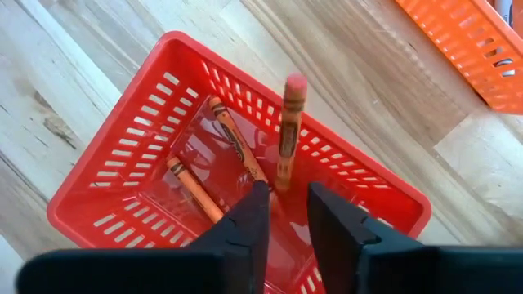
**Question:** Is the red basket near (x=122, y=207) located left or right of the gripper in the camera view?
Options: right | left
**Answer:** left

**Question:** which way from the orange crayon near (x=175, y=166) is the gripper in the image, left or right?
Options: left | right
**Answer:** right

